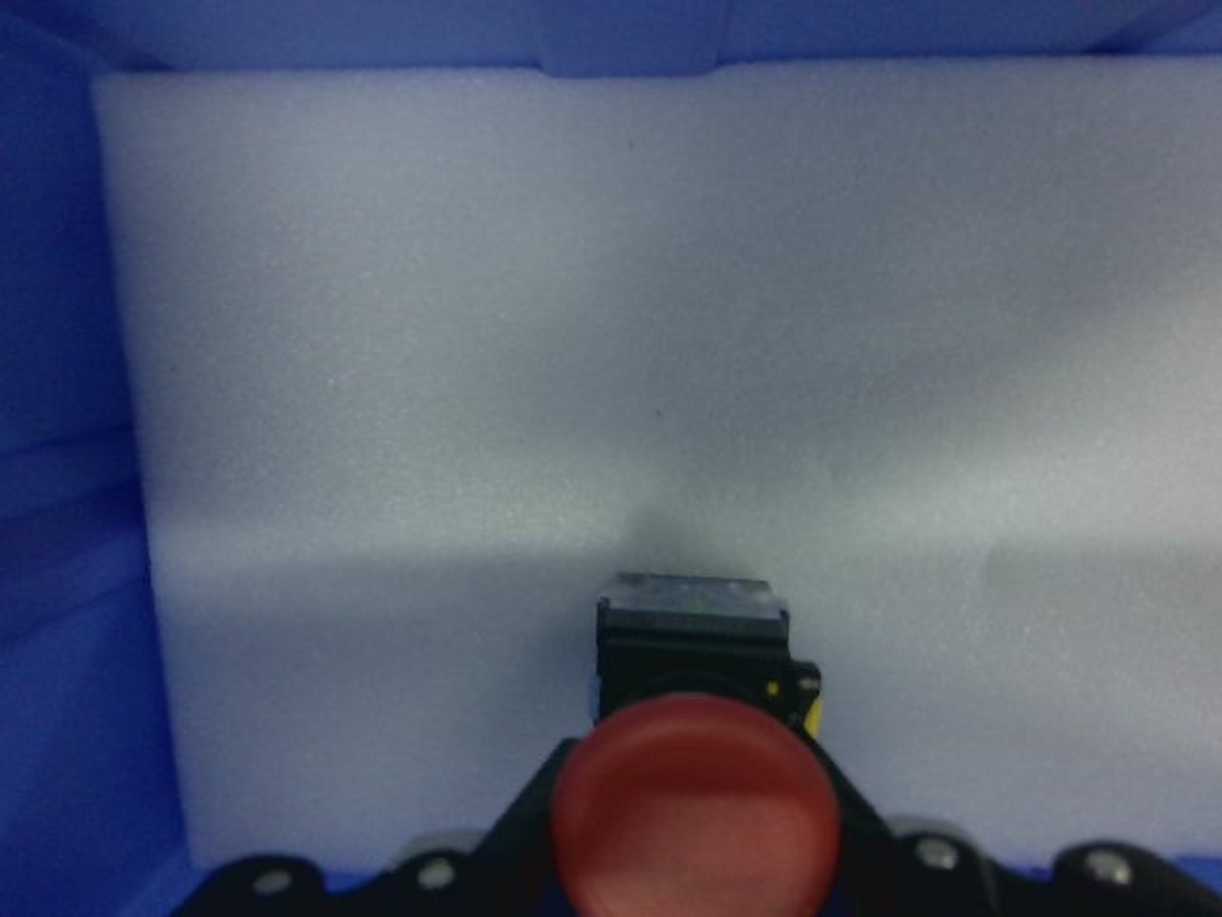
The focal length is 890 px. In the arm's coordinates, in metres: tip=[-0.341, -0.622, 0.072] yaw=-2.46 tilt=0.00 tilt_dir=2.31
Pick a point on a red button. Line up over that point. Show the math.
Red button: at (697, 812)
Where the gripper would land: (680, 778)
Gap right in the picture ≈ 0.001 m
Gap up in the picture ≈ 0.014 m, ignoring height (the point only appears below the landing spot because of the viewpoint)
Picture right, in the arm's axes = (cos(yaw), sin(yaw)) = (cos(-2.46), sin(-2.46)) = (-0.777, -0.630)
Picture up, in the arm's axes = (-sin(yaw), cos(yaw)) = (0.630, -0.777)
Move = gap right * picture right + gap up * picture up = 0.001 * (-0.777, -0.630) + 0.014 * (0.630, -0.777) = (0.008, -0.012) m
Target = tip + move = (-0.341, -0.622) + (0.008, -0.012) = (-0.333, -0.634) m
Distance to move = sqrt(0.008^2 + (-0.012)^2) = 0.014 m
Lined up before the move (within 0.02 m)? 0.014 < 0.02, so yes
